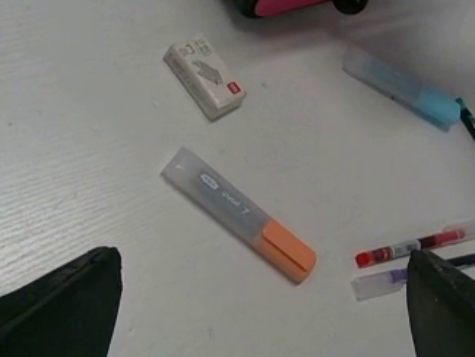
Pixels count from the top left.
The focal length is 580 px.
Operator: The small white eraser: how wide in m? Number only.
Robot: 0.032
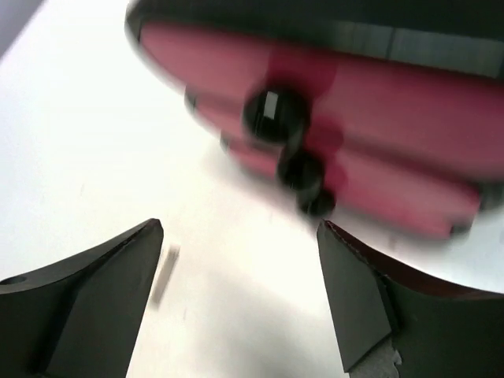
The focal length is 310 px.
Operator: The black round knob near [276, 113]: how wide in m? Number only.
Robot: 0.028
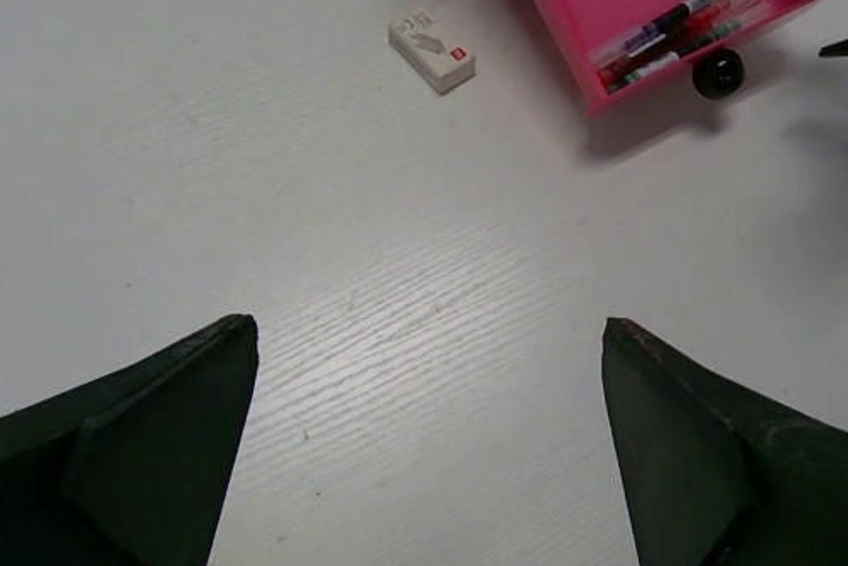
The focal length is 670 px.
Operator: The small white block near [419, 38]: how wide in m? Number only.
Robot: 0.030
